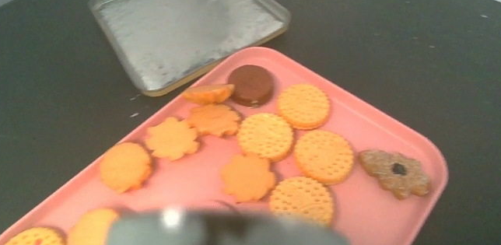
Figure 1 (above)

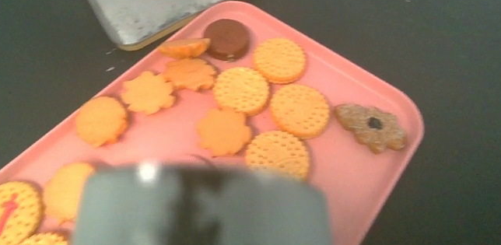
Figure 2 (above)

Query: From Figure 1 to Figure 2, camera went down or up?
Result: down
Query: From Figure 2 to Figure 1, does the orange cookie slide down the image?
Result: yes
